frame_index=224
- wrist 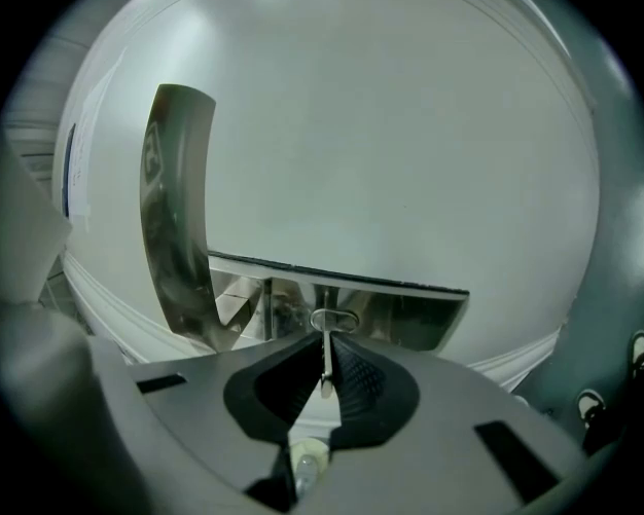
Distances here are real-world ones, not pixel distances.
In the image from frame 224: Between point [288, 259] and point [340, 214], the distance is 49 mm.
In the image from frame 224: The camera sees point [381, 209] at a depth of 99 mm.
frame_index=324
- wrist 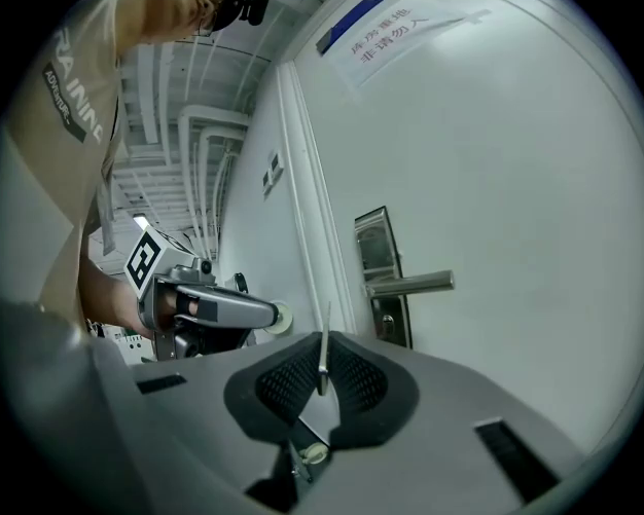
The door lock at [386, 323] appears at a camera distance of 253 mm.
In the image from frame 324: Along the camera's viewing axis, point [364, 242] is 277 mm out.
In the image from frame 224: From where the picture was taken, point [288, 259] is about 110 mm away.
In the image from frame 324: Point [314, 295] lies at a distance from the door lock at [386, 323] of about 190 mm.
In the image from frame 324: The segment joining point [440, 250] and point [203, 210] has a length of 2727 mm.
